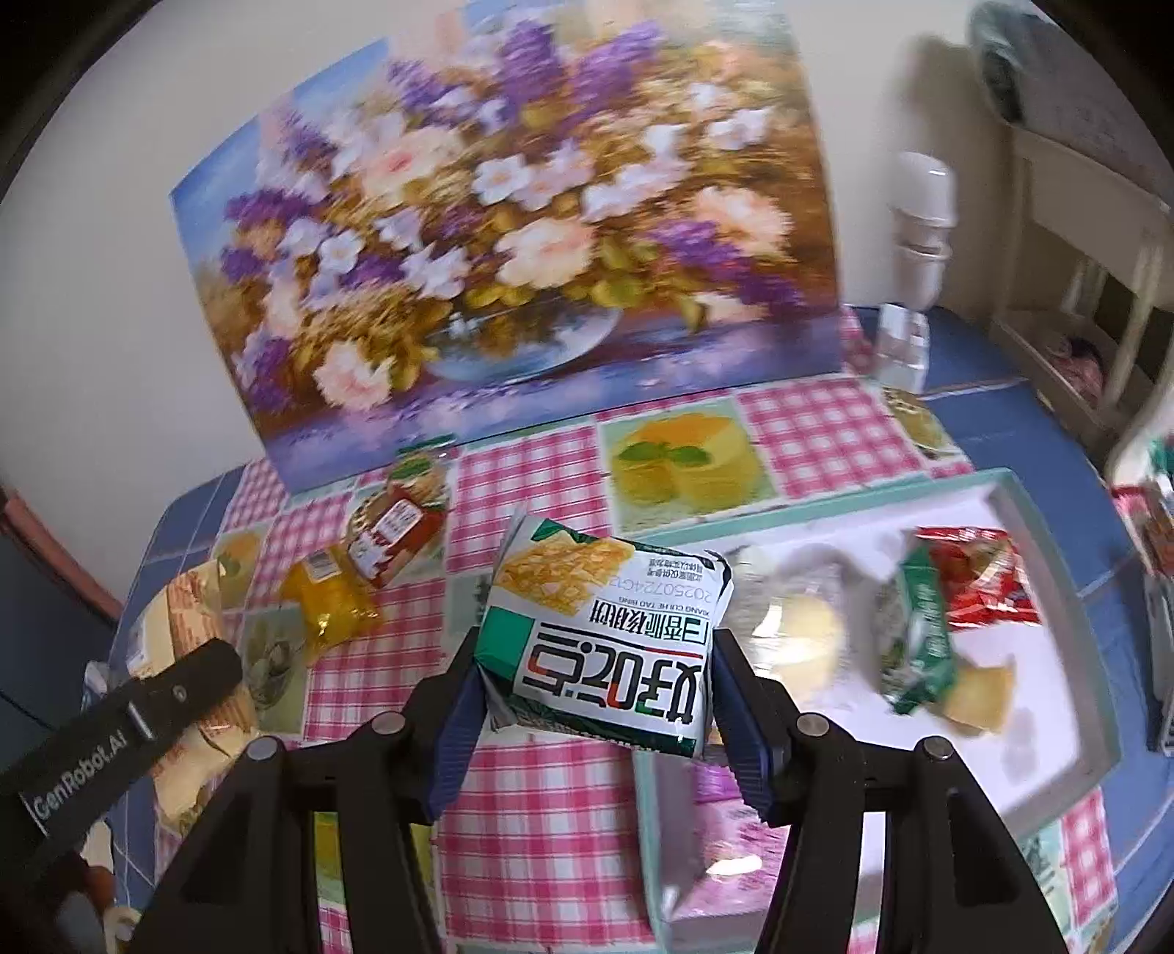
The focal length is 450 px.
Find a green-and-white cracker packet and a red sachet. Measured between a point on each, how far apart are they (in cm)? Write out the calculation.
Green-and-white cracker packet: pixel (610, 639), depth ≈ 10.6 cm
Red sachet: pixel (397, 536), depth ≈ 32.0 cm
Difference in the image plane ≈ 15.5 cm
Depth difference = 32.0 − 10.6 = 21.4 cm
Straight-line distance = √(difference in the image plane² + depth difference²) = √(15.5² + 21.4²) = 26.4 cm
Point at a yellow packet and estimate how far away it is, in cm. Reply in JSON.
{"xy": [331, 602], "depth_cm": 27.8}
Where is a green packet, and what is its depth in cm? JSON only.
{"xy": [918, 639], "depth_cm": 17.4}
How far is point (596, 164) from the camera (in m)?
0.262
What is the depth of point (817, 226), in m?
0.281
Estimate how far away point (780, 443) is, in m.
0.324
